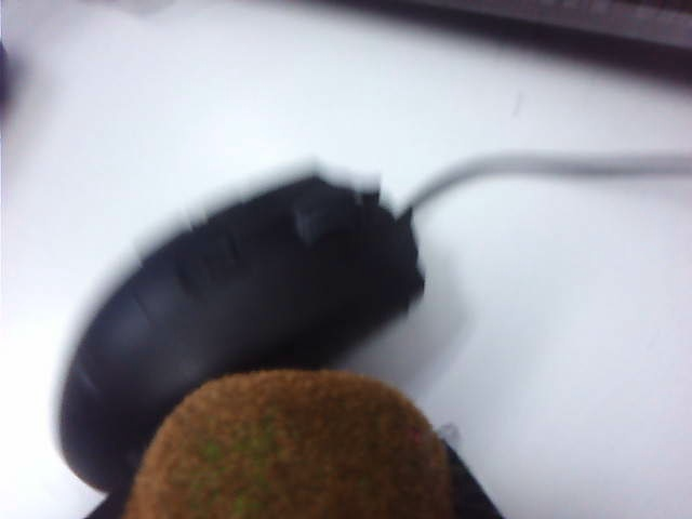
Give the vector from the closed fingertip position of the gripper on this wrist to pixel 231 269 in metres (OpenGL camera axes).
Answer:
(-0.025, 0.034, -0.043)

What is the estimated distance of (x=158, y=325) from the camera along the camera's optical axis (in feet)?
0.425

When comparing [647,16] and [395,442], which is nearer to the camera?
[395,442]

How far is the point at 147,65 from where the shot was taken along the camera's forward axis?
0.253 meters

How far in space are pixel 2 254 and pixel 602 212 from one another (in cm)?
22.9

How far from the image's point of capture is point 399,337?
15.7 centimetres

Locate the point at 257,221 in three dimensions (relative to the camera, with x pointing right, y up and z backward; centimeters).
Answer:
(-2.9, 1.1, -15.1)

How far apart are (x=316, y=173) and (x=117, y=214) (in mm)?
88

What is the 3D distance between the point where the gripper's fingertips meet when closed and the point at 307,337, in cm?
4.1

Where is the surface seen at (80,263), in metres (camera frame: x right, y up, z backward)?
(-0.104, -0.002, -0.190)

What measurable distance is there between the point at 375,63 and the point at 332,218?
4.41 inches

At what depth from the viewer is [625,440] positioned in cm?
13.3

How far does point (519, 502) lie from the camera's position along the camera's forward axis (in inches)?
5.06

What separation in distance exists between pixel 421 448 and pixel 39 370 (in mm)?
143

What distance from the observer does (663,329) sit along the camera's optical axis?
14.7cm

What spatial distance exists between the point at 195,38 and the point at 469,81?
0.482 ft

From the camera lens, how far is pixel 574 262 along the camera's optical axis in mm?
163

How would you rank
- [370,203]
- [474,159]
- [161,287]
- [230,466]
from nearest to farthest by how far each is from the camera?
[230,466], [161,287], [370,203], [474,159]

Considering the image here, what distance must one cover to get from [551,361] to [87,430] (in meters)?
0.130

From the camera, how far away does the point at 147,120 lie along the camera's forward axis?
230 millimetres

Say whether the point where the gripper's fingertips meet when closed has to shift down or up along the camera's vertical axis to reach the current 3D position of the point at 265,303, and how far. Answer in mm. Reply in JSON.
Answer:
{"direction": "up", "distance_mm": 25}

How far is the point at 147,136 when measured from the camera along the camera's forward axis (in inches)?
8.82

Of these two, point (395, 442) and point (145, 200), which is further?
point (145, 200)

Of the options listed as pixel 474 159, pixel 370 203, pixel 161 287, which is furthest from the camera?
pixel 474 159

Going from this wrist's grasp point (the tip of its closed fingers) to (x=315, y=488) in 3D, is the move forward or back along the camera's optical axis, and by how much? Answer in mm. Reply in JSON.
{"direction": "back", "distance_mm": 23}

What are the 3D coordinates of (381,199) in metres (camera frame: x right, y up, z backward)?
(0.010, 0.020, -0.171)

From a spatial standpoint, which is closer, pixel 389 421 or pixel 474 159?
pixel 389 421
